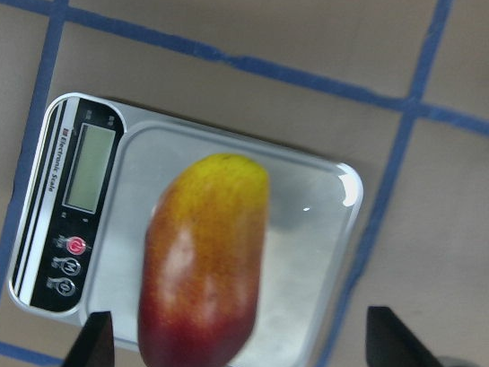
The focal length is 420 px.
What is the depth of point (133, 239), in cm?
25.4
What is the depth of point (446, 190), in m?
0.281
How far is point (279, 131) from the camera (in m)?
0.279
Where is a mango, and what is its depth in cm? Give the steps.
Position in the image: (206, 228)
Edge pixels: (143, 259), (259, 273)
Apparent span = √((259 − 143)² + (273 − 259)²) = 117 px
Physical span ≈ 5.8 cm
Depth = focal length × physical span / apparent span = 420 × 5.8 / 117 = 20.8 cm
